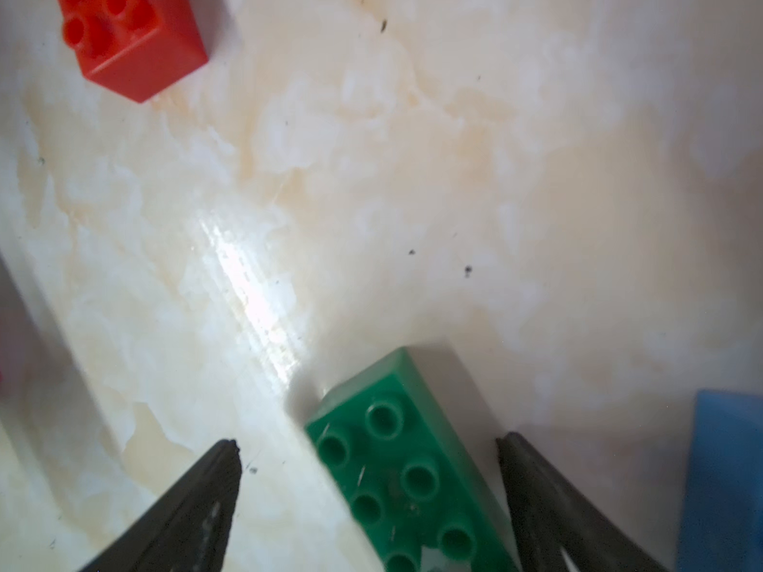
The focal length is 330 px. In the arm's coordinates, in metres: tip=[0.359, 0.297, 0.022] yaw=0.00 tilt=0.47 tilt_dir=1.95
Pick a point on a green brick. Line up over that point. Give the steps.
Green brick: at (398, 474)
Going straight down, the gripper lands at: (373, 460)
Error right in the image: about 0.008 m
Error up in the image: about 0.002 m
Image right, in the arm's axes = (cos(yaw), sin(yaw)) = (cos(0.00), sin(0.00)) = (1.000, 0.000)
Image up, in the arm's axes = (-sin(yaw), cos(yaw)) = (0.000, 1.000)
Move = error right * image right + error up * image up = 0.008 * (1.000, 0.000) + 0.002 * (0.000, 1.000) = (0.008, 0.002) m
Goal = tip + move = (0.359, 0.297) + (0.008, 0.002) = (0.367, 0.299) m
Length of the move = sqrt(0.008^2 + 0.002^2) = 0.008 m
Lined up already (within 0.02 m)? 0.008 < 0.02, so yes
